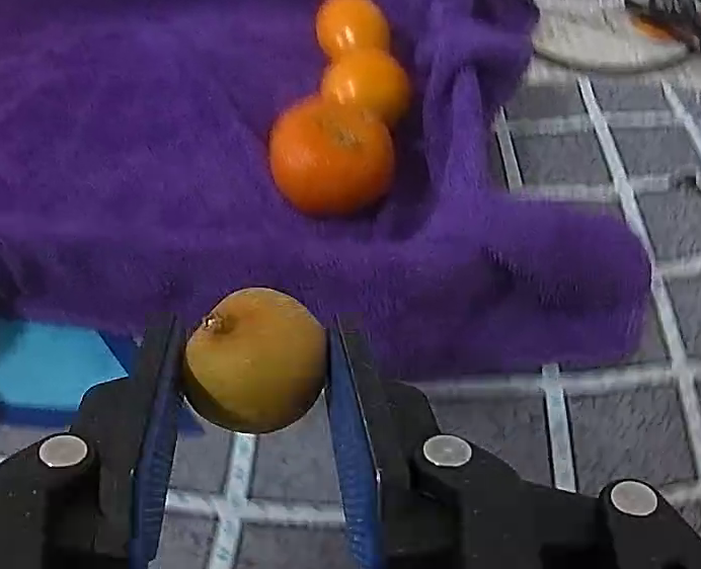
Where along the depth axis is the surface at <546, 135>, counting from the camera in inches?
9.4
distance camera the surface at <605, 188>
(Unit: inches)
8.6
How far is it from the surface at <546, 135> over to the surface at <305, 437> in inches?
6.1
